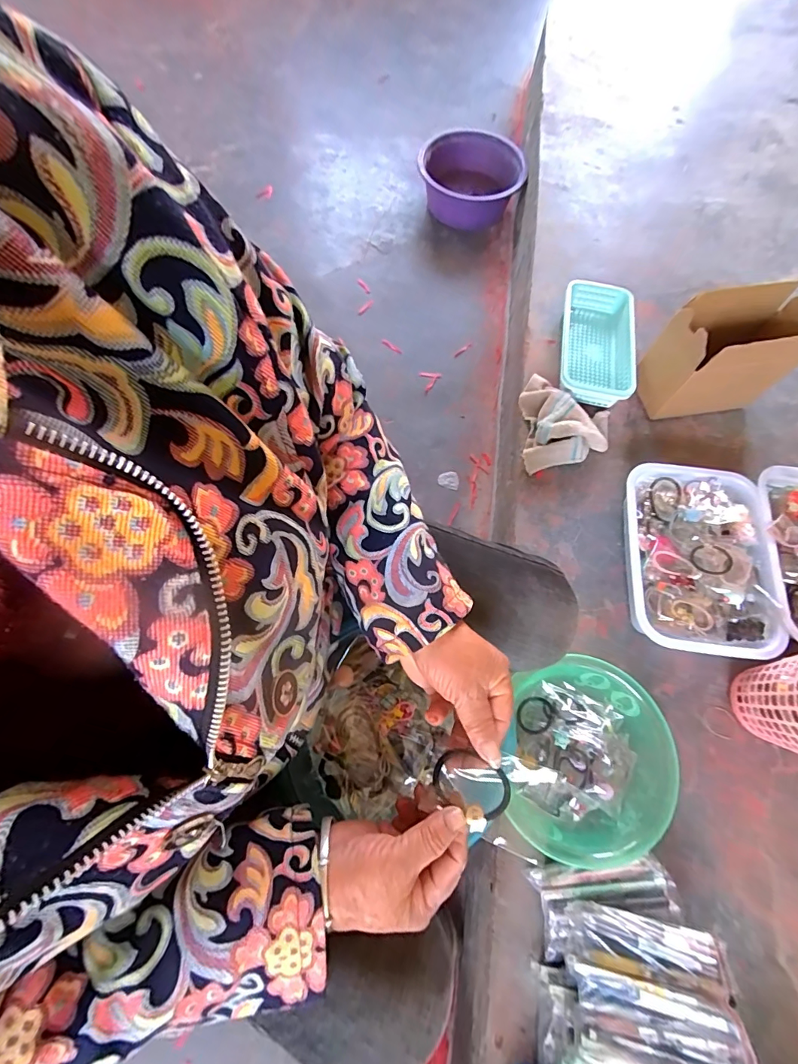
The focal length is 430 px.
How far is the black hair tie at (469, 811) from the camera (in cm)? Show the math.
Endpoints: (434, 764), (506, 808)
True size ≈ 6.3 cm
Apparent size = √((506 - 434)² + (808 - 764)²) = 84 px
Depth = focal length · true size / apparent size = 430 · 6.3 / 84 = 32.2 cm
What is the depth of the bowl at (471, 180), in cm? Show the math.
Endpoints: (418, 169), (526, 169)
True size ≈ 30.3 cm
Apparent size = 526 - 418 = 108 px
Depth = focal length · true size / apparent size = 430 · 30.3 / 108 = 120.6 cm
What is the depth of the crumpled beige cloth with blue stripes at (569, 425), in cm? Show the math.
Endpoints: (534, 374), (533, 475)
True size ≈ 17.8 cm
Apparent size = √((534 - 533)² + (475 - 374)²) = 101 px
Depth = focal length · true size / apparent size = 430 · 17.8 / 101 = 75.8 cm
